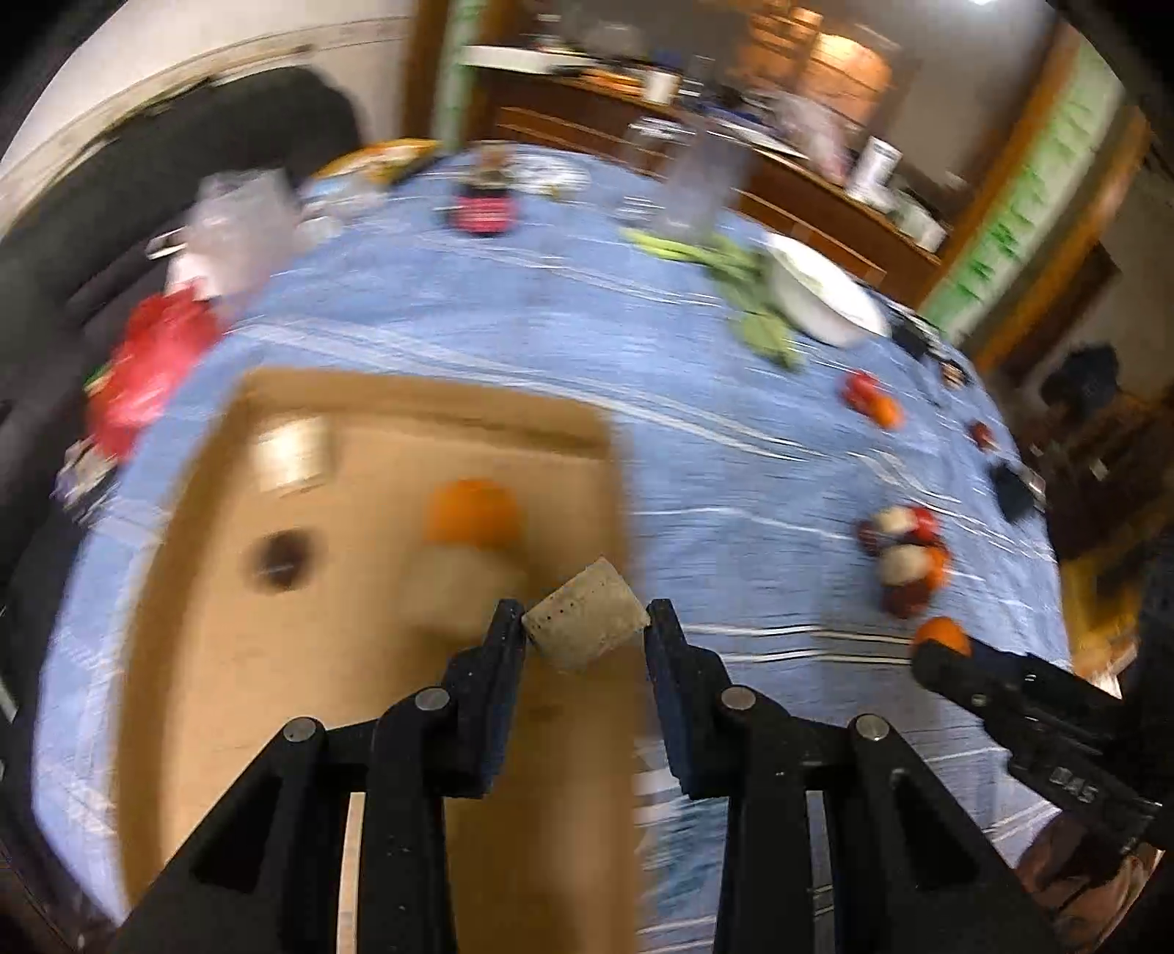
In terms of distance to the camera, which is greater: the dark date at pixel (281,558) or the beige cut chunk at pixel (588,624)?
the dark date
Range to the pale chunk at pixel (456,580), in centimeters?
approximately 16.4 centimeters
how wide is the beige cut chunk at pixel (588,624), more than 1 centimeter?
yep
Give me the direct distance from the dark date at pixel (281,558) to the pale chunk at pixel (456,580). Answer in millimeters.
approximately 79 millimeters
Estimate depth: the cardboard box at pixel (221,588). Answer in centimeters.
approximately 15.7 centimeters
